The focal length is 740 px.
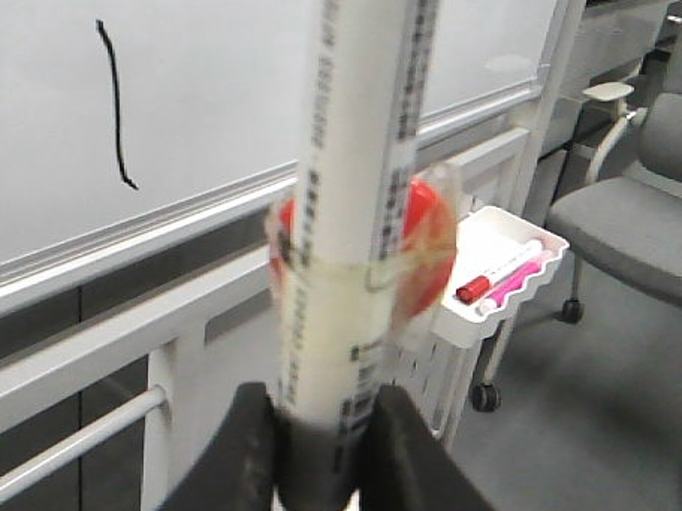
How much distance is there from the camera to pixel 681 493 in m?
1.496

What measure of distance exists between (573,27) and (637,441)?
46.63 inches

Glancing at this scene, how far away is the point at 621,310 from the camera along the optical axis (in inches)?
82.37

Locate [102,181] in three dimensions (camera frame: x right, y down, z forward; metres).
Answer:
(-0.096, -0.030, 0.295)

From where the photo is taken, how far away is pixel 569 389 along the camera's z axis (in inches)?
68.22

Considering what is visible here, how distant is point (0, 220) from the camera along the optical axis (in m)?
0.263

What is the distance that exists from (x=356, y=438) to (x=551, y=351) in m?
1.833

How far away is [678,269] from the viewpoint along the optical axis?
4.417 feet

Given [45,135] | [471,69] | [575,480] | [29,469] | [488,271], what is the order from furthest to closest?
[575,480] > [488,271] > [471,69] > [29,469] > [45,135]

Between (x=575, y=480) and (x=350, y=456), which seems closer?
(x=350, y=456)

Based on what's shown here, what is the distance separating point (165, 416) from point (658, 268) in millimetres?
1156

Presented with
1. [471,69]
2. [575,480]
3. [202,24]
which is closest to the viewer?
[202,24]

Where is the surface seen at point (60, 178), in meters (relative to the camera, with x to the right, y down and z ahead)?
(-0.106, -0.029, 0.277)

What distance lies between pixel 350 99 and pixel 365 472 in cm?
5.3

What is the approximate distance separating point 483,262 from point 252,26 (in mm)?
373

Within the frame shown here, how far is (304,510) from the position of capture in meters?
0.115

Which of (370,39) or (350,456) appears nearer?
(370,39)

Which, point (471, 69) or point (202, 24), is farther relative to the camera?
point (471, 69)

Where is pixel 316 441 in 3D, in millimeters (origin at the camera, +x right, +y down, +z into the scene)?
(-4, 27, 108)

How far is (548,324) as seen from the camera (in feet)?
6.458

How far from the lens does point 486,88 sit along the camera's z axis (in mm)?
611

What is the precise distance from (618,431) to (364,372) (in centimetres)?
167.9

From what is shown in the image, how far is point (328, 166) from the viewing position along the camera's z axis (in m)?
0.087
